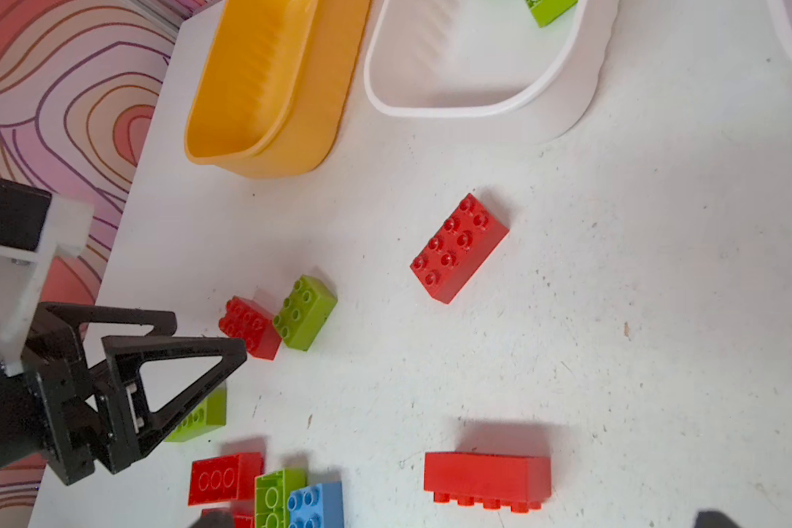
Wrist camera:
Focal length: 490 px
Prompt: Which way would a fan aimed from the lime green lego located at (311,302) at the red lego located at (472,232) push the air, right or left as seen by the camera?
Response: Right.

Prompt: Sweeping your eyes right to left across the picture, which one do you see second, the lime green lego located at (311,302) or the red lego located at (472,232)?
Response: The lime green lego.

